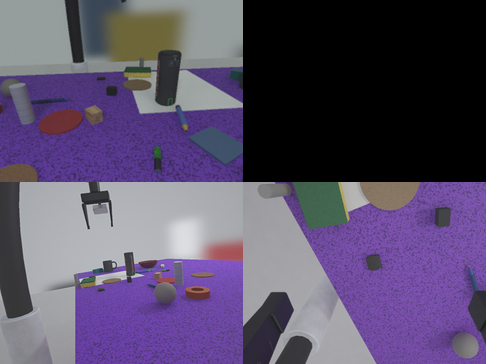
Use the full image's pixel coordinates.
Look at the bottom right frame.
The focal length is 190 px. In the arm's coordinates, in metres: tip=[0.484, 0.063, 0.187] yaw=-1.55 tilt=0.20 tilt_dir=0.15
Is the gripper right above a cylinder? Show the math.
Cylinder: pixel (274, 190)
Going straight down, the gripper lands at: (384, 216)
Gap right in the image ~ -0.159 m
Gap up in the image ~ 0.045 m
Image right, in the arm's axes = (cos(yaw), sin(yaw)) = (cos(-1.55), sin(-1.55)) = (0.021, -1.000)
Image up, in the arm's axes = (-sin(yaw), cos(yaw)) = (1.000, 0.021)
Move = gap right * image right + gap up * image up = -0.159 * (0.021, -1.000) + 0.045 * (1.000, 0.021) = (0.042, 0.160) m
Target = tip + move = (0.484, 0.063) + (0.042, 0.160) = (0.526, 0.223) m
Distance to move = sqrt(0.042**2 + 0.160**2) = 0.165 m
Lined up (within 0.02 m)? 0.165 >= 0.02, so no
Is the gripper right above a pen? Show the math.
Pen: pixel (473, 279)
Going straight down, the gripper lands at: (384, 216)
Gap right in the image ~ 0.180 m
Gap up in the image ~ -0.122 m
Image right, in the arm's axes = (cos(yaw), sin(yaw)) = (cos(-1.55), sin(-1.55)) = (0.021, -1.000)
Image up, in the arm's axes = (-sin(yaw), cos(yaw)) = (1.000, 0.021)
Move = gap right * image right + gap up * image up = 0.180 * (0.021, -1.000) + (-0.122) * (1.000, 0.021) = (-0.118, -0.183) m
Target = tip + move = (0.484, 0.063) + (-0.118, -0.183) = (0.366, -0.120) m
Distance to move = sqrt((-0.118)**2 + (-0.183)**2) = 0.218 m
Lined up (within 0.02 m)? 0.218 >= 0.02, so no
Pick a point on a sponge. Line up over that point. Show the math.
Sponge: pixel (322, 203)
Going straight down, the gripper lands at: (384, 216)
Gap right in the image ~ -0.100 m
Gap up in the image ~ 0.025 m
Image right, in the arm's axes = (cos(yaw), sin(yaw)) = (cos(-1.55), sin(-1.55)) = (0.021, -1.000)
Image up, in the arm's axes = (-sin(yaw), cos(yaw)) = (1.000, 0.021)
Move = gap right * image right + gap up * image up = -0.100 * (0.021, -1.000) + 0.025 * (1.000, 0.021) = (0.023, 0.101) m
Target = tip + move = (0.484, 0.063) + (0.023, 0.101) = (0.507, 0.164) m
Distance to move = sqrt(0.023**2 + 0.101**2) = 0.104 m
Lined up already (within 0.02 m)? 0.104 >= 0.02, so no
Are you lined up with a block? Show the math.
Block: pixel (442, 217)
Going straight down, the gripper lands at: (384, 216)
Gap right in the image ~ 0.097 m
Gap up in the image ~ 0.004 m
Image right, in the arm's axes = (cos(yaw), sin(yaw)) = (cos(-1.55), sin(-1.55)) = (0.021, -1.000)
Image up, in the arm's axes = (-sin(yaw), cos(yaw)) = (1.000, 0.021)
Move = gap right * image right + gap up * image up = 0.097 * (0.021, -1.000) + 0.004 * (1.000, 0.021) = (0.006, -0.097) m
Target = tip + move = (0.484, 0.063) + (0.006, -0.097) = (0.490, -0.034) m
Distance to move = sqrt(0.006**2 + (-0.097)**2) = 0.097 m
Lined up (within 0.02 m)? 0.097 >= 0.02, so no
